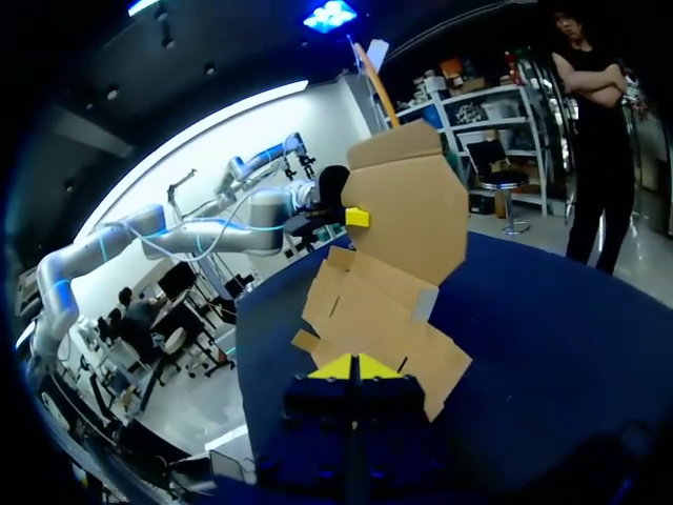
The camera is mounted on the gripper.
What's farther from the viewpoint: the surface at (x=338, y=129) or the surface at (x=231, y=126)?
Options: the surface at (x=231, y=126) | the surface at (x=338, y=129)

the surface at (x=338, y=129)

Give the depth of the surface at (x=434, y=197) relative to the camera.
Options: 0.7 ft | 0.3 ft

0.7 ft

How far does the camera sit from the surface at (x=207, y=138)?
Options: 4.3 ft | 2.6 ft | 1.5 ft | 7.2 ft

7.2 ft

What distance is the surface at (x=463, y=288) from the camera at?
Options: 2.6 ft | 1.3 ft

1.3 ft

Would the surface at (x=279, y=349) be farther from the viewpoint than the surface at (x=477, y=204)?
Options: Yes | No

No

